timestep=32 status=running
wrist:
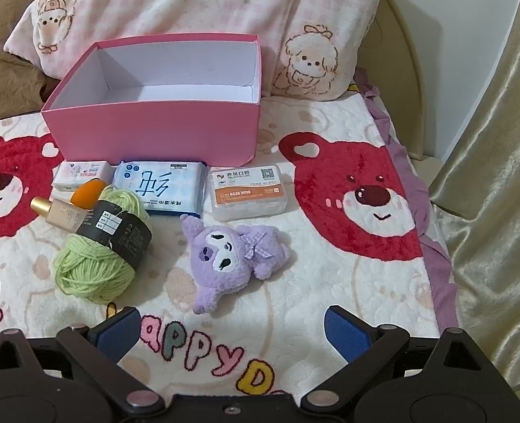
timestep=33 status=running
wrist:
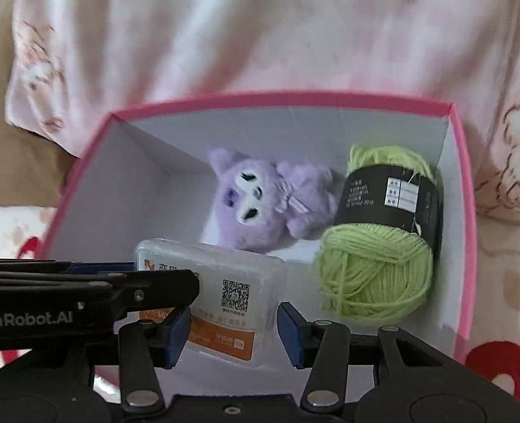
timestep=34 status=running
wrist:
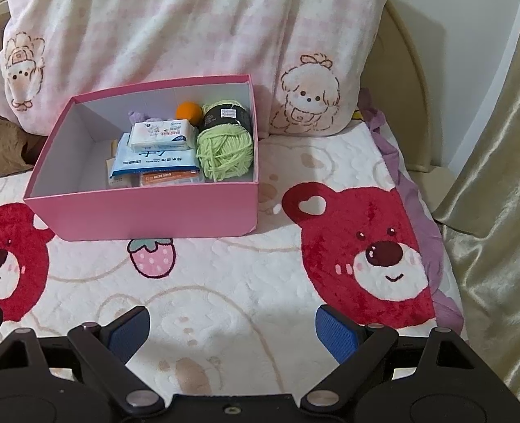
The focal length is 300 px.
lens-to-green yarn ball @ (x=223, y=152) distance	0.379 m
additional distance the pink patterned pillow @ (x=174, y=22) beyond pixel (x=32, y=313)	0.065 m
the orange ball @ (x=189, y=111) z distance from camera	0.413 m
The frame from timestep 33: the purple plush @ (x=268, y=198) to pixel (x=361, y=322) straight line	0.116 m
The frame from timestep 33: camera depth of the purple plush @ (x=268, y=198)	0.236 m
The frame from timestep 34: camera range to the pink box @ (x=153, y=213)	0.325 m
